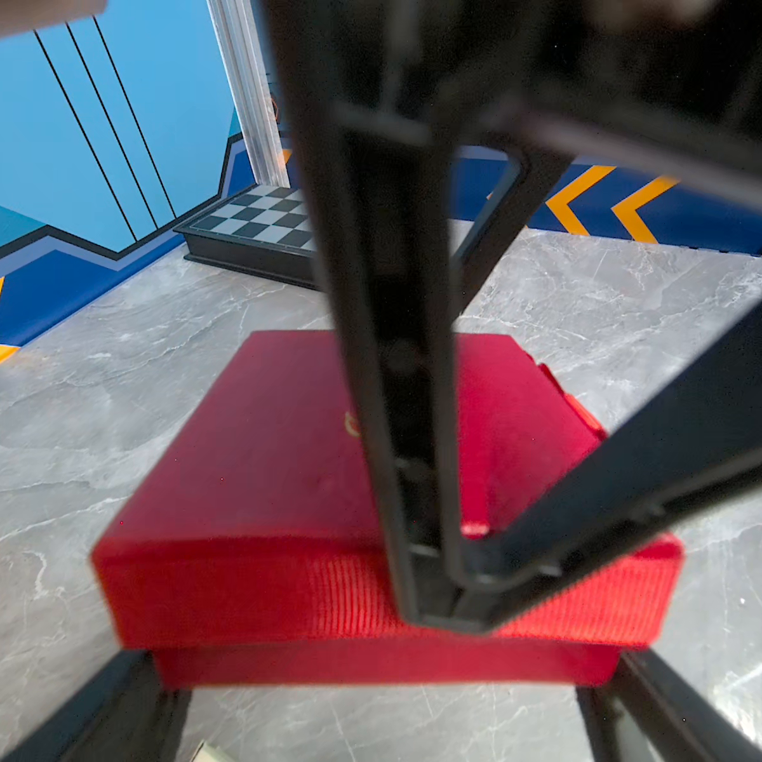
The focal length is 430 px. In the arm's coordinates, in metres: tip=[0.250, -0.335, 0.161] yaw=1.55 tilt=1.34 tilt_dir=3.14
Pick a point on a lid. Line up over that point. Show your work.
Lid: pixel (277, 447)
Going straight down, the gripper lands at: (386, 614)
Offset right in the image ≈ -0.016 m
Offset up in the image ≈ 0.012 m
Image right, in the arm's axes = (cos(yaw), sin(yaw)) = (cos(1.55), sin(1.55)) = (0.021, 1.000)
Image up, in the arm's axes = (-sin(yaw), cos(yaw)) = (-1.000, 0.021)
Move = offset right * image right + offset up * image up = -0.016 * (0.021, 1.000) + 0.012 * (-1.000, 0.021) = (-0.012, -0.016) m
Goal = tip + move = (0.250, -0.335) + (-0.012, -0.016) = (0.238, -0.351) m
Length of the move = sqrt((-0.012)^2 + (-0.016)^2) = 0.02000 m
Lined up before moving (within 0.02 m)? 0.02000 >= 0.02, so no
